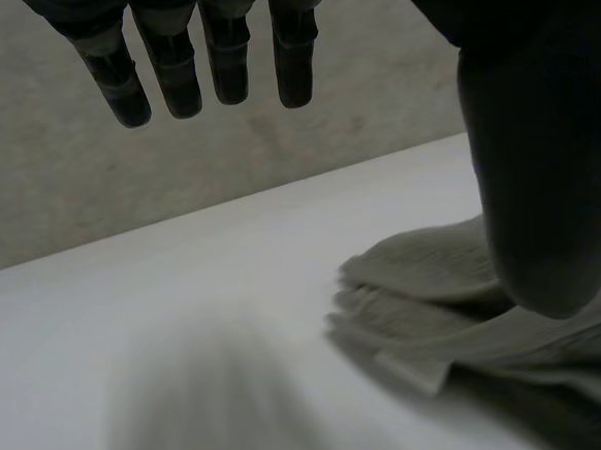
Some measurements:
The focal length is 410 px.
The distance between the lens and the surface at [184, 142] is 63.5 centimeters.
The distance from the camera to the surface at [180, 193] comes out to 65.6 centimeters.
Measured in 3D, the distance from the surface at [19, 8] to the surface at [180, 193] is 30.8 centimeters.
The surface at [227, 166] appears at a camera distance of 66.7 centimeters.
